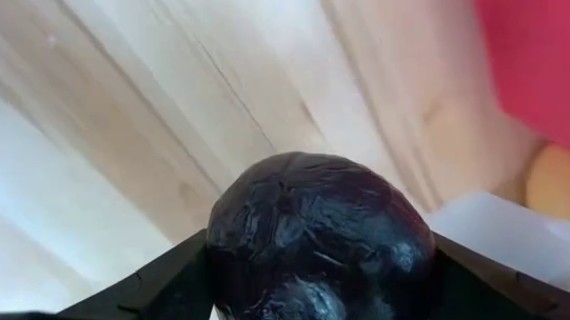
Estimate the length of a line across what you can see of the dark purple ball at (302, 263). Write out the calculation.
True size: about 5.5 cm
Edge pixels: (209, 263), (432, 263)
Size in pixels = 432 - 209 = 223 px
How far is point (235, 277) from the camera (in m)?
0.08
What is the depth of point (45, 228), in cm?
14.3
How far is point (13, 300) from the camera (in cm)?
15.6
